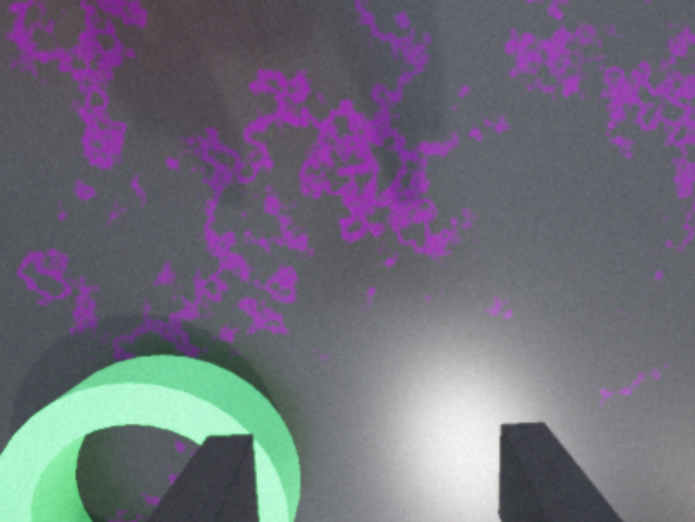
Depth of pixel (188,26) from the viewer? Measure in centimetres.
About 16.4 centimeters
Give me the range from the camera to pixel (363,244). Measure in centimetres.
About 17.5 centimeters
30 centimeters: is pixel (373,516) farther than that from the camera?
No
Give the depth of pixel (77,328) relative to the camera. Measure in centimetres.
About 18.9 centimeters
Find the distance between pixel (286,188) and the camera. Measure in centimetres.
About 17.3 centimeters
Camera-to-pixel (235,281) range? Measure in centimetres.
About 18.1 centimeters
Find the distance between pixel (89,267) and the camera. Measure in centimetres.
About 18.4 centimeters
